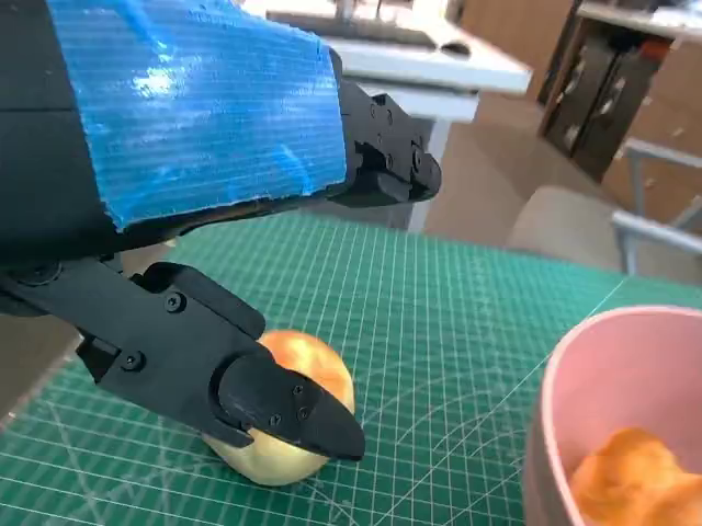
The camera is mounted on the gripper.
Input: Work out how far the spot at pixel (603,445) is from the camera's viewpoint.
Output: 189 mm
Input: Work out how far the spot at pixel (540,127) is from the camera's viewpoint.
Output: 3318 mm
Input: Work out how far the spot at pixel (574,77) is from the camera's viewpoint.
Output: 2893 mm
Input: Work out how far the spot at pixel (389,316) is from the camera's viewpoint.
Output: 318 mm
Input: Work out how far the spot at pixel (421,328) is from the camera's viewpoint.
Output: 311 mm
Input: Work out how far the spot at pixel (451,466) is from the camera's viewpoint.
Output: 226 mm
